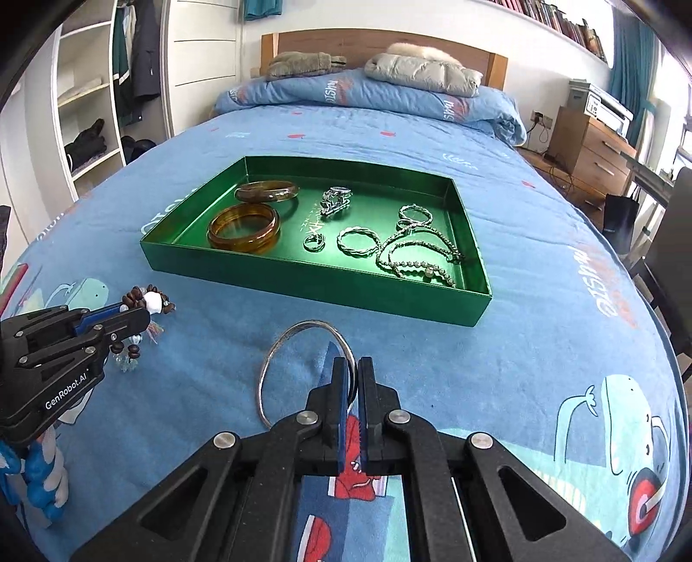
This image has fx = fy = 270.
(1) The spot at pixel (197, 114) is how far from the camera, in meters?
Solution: It's 1.132 m away.
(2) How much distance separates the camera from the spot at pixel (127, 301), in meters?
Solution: Approximately 0.146 m.
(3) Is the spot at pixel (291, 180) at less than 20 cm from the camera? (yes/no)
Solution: No
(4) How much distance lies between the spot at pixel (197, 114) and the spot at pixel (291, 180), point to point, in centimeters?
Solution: Best guess: 149.1 cm.
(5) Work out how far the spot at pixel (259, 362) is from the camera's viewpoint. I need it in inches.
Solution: 6.3 in or so.
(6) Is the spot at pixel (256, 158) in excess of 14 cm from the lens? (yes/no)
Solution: Yes
